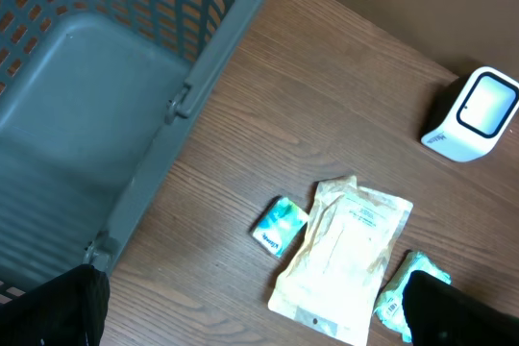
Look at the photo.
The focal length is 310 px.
Q1. Counting pixel rows from the top of the image, which of the small teal packet @ (284, 220) or the beige pouch has the lower row index?
A1. the small teal packet

Q2. Rejecting the object shown higher in the frame, which of the beige pouch or the small teal packet @ (284, 220) would be chosen?
A2. the beige pouch

